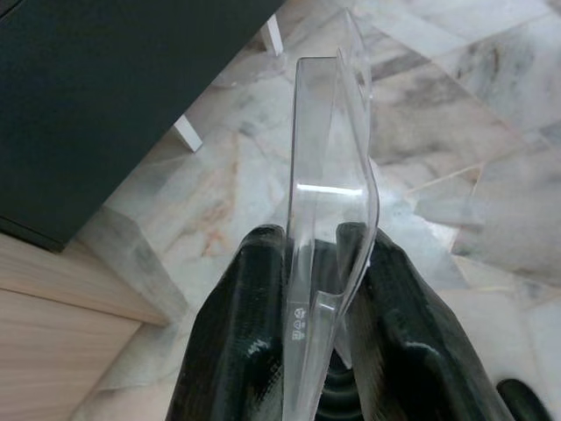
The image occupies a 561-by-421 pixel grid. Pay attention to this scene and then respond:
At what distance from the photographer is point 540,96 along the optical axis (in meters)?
0.886

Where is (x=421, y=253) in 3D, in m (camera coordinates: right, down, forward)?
(0.299, 0.095, 0.767)

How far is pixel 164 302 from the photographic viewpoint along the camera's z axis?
0.817 meters

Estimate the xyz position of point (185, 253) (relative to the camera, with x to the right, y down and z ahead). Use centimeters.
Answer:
(-23.6, 10.4, 85.8)

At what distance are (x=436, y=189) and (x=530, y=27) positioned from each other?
22.50 inches

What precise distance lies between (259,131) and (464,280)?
62.2cm

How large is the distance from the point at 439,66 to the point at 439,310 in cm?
107.6

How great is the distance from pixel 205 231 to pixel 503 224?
680 mm

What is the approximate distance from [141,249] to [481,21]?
1.125 metres

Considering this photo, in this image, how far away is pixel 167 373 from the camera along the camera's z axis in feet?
2.499

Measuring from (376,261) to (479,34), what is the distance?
1.175m

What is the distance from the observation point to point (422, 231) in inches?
31.07

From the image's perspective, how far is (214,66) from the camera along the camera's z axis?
2.585 feet

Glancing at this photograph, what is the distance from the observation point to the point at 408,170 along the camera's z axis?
85.9 cm

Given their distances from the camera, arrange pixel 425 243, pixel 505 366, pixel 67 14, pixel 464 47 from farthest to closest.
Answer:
pixel 464 47 > pixel 425 243 > pixel 505 366 > pixel 67 14

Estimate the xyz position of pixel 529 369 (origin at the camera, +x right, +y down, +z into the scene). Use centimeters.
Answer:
(44.6, 28.9, 63.9)

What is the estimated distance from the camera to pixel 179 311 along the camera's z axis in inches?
31.59

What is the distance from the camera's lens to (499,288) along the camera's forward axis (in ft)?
2.337

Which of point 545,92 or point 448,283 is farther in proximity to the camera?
point 545,92

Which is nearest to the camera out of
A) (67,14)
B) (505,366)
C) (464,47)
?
(67,14)

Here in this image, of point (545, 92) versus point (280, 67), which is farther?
point (280, 67)

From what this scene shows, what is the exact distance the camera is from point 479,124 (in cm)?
88.2

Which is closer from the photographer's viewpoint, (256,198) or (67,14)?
(67,14)
